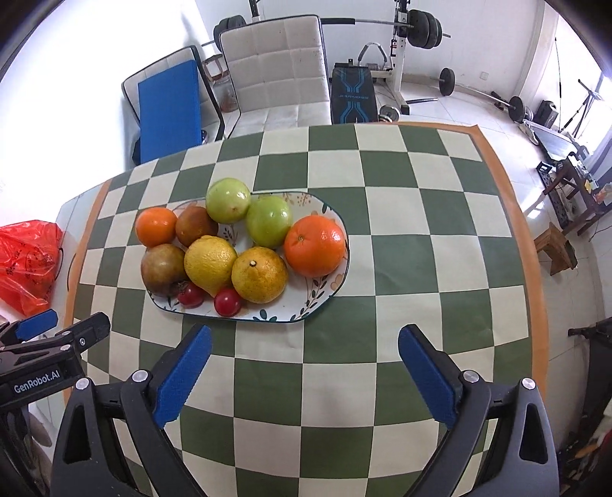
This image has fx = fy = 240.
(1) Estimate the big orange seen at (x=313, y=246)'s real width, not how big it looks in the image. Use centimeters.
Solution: 5.8 cm
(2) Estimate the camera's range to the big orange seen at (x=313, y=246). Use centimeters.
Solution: 21.9 cm
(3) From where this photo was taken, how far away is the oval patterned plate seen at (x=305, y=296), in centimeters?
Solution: 24.9 cm
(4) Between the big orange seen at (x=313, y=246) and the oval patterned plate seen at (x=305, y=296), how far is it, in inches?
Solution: 2.4 in
